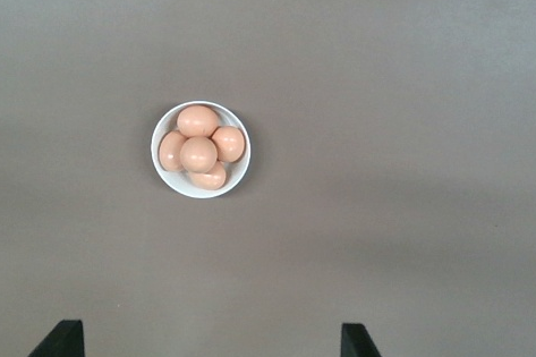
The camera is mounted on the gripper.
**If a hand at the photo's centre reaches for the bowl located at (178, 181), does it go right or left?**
left

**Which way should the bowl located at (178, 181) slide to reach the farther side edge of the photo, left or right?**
right

